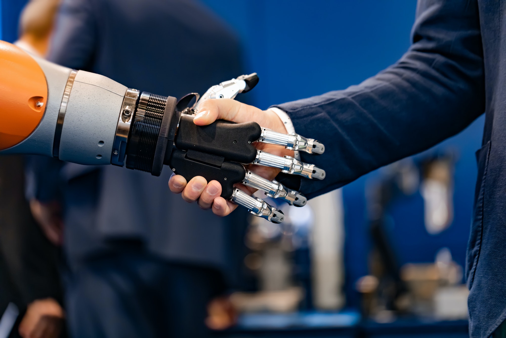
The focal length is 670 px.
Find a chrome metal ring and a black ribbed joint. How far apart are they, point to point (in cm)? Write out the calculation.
Chrome metal ring: pixel (62, 113), depth ≈ 72.3 cm
Black ribbed joint: pixel (145, 131), depth ≈ 74.0 cm
Difference in the image plane ≈ 8.8 cm
Depth difference = 74.0 - 72.3 = 1.7 cm
Distance = sqrt(difference in the image plane^2 + depth difference^2) = sqrt(8.8^2 + 1.7^2) = 9.0 cm
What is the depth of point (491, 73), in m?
0.794
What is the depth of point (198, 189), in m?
0.753
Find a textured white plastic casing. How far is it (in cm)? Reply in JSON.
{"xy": [90, 119], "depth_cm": 72.5}
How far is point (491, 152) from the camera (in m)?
0.760
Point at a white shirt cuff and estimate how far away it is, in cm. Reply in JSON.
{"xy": [286, 125], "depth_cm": 80.9}
